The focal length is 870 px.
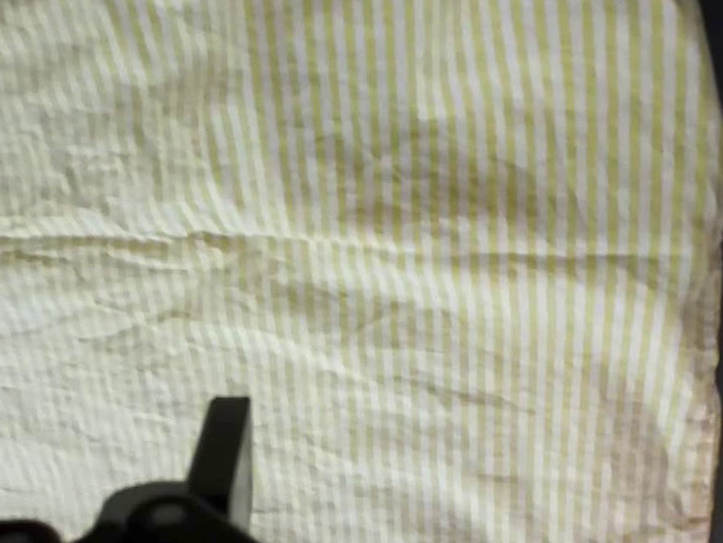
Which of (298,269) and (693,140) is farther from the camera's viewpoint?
(298,269)

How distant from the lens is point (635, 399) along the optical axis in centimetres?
40.5

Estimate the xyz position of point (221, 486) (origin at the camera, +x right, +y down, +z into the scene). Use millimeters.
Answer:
(-20, 31, 123)

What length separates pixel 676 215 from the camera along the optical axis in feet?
1.16

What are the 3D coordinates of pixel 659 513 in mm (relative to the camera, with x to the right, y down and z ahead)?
(147, 121, 432)

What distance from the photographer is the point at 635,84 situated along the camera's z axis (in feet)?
1.11

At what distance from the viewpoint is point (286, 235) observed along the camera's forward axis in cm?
39.8

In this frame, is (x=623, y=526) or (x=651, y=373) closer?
(x=651, y=373)

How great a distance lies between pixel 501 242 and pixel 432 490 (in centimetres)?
14.7

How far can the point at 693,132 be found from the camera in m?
0.34

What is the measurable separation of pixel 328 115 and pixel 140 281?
13.0 centimetres

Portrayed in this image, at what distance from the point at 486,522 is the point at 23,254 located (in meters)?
0.28

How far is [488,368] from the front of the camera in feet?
1.36

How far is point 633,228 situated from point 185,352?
0.730 feet

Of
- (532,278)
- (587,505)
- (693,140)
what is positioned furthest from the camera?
(587,505)

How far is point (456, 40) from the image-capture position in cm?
34.3

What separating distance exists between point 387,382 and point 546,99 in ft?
0.50

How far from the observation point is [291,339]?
424 millimetres

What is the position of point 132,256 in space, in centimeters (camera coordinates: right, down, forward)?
(-11.3, -0.7, 42.5)

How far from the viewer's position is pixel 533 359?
40.5 cm

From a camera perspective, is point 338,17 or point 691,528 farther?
point 691,528

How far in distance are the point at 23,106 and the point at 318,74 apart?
143mm

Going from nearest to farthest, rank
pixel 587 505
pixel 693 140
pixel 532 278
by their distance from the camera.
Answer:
1. pixel 693 140
2. pixel 532 278
3. pixel 587 505
